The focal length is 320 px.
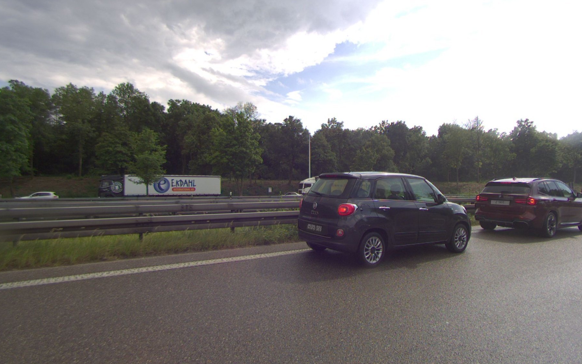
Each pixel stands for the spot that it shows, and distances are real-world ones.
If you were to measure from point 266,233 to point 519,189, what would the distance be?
7265mm

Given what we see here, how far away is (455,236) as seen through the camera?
6780 millimetres

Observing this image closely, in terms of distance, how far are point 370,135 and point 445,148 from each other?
75.3 feet

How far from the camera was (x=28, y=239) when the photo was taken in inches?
222

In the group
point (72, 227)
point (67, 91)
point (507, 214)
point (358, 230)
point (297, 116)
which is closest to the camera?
point (358, 230)

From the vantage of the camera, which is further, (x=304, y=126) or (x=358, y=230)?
(x=304, y=126)

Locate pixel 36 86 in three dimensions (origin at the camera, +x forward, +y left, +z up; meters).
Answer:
(55.28, 44.00, 15.94)

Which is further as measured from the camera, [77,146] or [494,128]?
[494,128]

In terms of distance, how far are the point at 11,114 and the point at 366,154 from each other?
5193 centimetres

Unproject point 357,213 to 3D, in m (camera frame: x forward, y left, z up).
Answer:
(5.30, -1.11, -0.50)

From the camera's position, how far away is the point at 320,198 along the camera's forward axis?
5.76 metres

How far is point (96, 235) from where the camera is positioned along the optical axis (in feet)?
22.3

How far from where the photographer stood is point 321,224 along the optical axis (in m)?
5.74

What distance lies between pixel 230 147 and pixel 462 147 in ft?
214

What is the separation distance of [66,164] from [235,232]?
81.5m

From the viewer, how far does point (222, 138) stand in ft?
121

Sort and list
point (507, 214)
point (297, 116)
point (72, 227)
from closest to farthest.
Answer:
point (72, 227)
point (507, 214)
point (297, 116)

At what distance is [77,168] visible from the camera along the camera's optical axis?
226ft

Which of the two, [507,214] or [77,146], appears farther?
[77,146]

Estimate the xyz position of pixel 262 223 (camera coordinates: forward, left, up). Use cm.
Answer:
(813, 73, -102)

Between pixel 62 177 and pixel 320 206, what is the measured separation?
2604 inches

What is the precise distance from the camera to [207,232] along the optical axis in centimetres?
699

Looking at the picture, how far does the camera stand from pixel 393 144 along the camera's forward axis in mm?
75927
